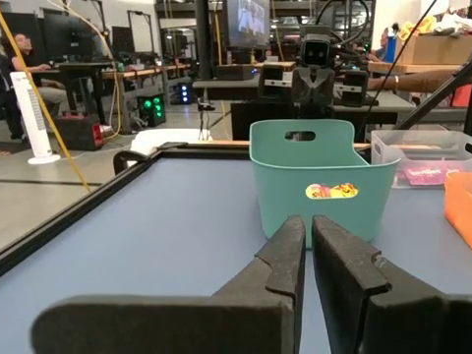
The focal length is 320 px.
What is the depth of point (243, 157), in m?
0.774
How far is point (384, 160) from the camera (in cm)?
60.0
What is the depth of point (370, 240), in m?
0.415
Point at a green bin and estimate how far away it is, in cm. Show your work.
Location: (316, 177)
Edge pixels: (255, 184), (392, 181)
Span in pixels = √((392 - 255)² + (184 - 181)²) = 137 px
Physical span ≈ 16.0 cm
Distance from the camera = focal length × physical span / span in pixels = 320 × 16.0 / 137 = 37.4 cm
